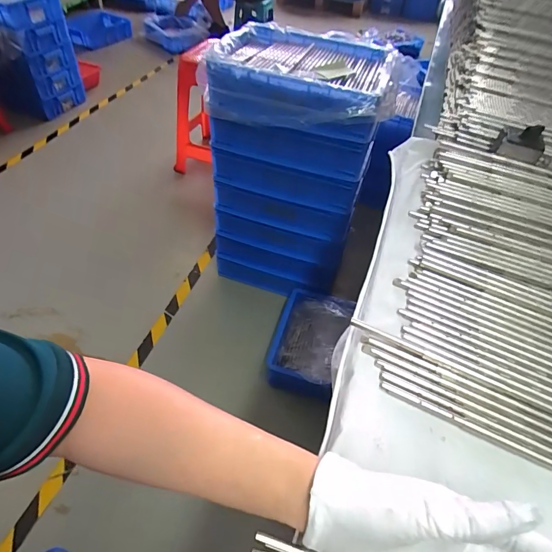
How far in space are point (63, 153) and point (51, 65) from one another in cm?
40.7

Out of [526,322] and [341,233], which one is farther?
[341,233]

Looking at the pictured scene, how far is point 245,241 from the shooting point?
1220 mm

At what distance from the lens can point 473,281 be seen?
0.433 metres

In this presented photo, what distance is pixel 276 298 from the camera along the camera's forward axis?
1.315 meters

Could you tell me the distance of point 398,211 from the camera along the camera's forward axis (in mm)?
519

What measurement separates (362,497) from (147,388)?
0.560ft

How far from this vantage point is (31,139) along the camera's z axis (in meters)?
1.832

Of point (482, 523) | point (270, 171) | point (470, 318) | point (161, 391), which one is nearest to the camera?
point (482, 523)

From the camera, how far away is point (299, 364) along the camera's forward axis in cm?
105.6

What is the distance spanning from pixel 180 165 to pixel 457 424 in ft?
5.342

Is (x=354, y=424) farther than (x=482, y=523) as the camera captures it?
Yes

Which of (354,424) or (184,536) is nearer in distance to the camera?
(354,424)

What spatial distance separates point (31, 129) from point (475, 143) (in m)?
2.039

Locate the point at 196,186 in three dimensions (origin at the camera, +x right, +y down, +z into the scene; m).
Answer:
(-0.380, -0.432, 1.879)

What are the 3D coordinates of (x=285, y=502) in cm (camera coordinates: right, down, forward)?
(0.6, 14.8, 25.6)

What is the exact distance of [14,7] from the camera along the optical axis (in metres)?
1.694

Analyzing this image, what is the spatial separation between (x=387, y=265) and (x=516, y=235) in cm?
16.4

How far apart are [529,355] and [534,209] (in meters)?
0.209

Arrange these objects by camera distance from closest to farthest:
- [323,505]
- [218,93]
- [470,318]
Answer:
1. [323,505]
2. [470,318]
3. [218,93]

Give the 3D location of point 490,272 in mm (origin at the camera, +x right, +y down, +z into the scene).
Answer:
(241, -4, 440)

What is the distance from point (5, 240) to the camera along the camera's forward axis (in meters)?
1.711

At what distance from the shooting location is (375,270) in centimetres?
45.1
